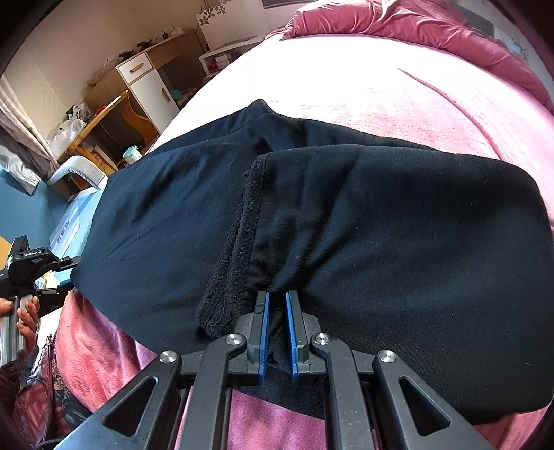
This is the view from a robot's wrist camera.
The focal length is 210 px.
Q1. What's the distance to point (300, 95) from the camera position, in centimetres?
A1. 25

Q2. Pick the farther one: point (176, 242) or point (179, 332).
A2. point (176, 242)

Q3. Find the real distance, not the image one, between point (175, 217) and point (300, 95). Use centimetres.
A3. 24

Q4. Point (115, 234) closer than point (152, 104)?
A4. Yes

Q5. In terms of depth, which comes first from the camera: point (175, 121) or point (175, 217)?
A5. point (175, 217)

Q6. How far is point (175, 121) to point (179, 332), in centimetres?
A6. 40

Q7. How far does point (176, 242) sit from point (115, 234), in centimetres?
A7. 11

